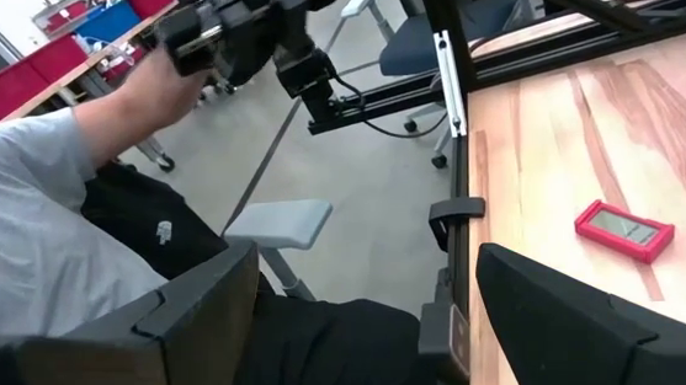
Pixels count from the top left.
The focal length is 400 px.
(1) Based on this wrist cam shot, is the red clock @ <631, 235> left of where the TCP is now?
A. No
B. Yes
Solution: A. No
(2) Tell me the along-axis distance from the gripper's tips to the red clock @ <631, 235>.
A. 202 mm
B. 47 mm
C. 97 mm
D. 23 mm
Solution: A. 202 mm
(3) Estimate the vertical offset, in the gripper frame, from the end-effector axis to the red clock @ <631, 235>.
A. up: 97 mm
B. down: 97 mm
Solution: B. down: 97 mm
